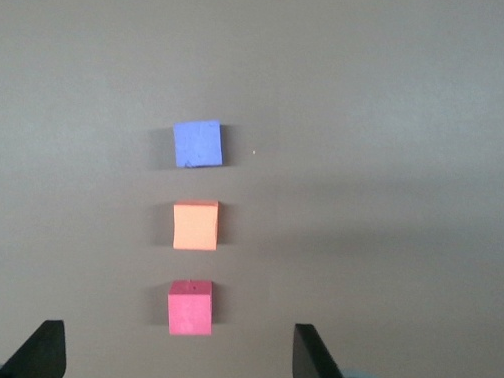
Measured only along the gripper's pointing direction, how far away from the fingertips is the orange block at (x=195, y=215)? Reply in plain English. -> 36.1 cm along the approach axis.
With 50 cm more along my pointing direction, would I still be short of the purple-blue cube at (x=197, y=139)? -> no
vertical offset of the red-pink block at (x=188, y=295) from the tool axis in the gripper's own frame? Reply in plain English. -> The TCP, moving up or down in the gripper frame to center on the red-pink block at (x=188, y=295), needs to go 10.5 cm down.
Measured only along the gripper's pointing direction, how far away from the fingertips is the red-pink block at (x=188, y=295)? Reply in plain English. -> Around 37.1 cm forward.
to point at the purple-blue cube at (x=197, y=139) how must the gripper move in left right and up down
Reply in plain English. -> Move 0.1 cm to the right and 11.1 cm up to align with the purple-blue cube at (x=197, y=139).
